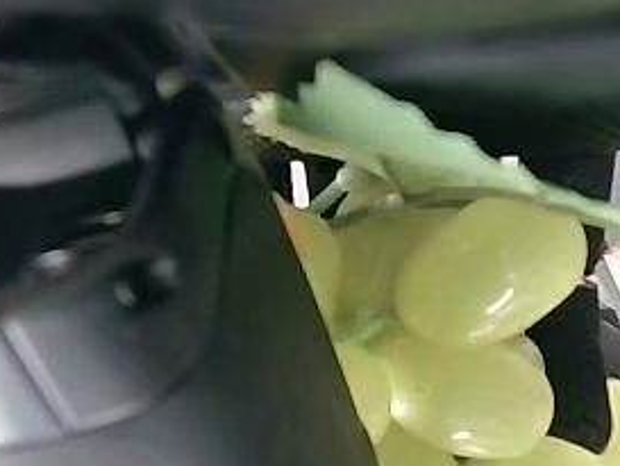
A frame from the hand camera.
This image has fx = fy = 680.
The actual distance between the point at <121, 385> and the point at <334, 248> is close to 6.3 centimetres.
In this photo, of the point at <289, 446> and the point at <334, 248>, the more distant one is the point at <334, 248>.
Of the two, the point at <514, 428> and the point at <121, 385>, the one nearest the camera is the point at <121, 385>.
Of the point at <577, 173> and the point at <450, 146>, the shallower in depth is the point at <450, 146>.
